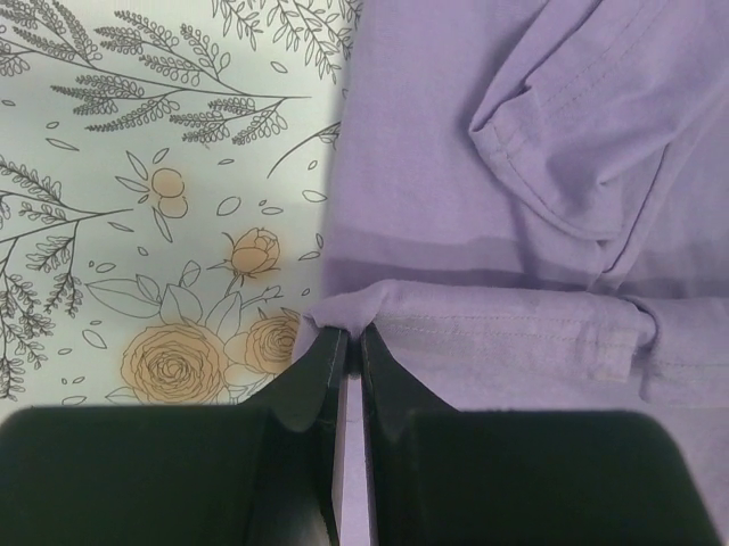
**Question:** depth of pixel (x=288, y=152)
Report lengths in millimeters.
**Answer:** 158 millimeters

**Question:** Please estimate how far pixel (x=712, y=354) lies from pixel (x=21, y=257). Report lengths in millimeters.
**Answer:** 254 millimeters

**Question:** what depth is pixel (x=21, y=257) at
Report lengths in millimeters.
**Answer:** 150 millimeters

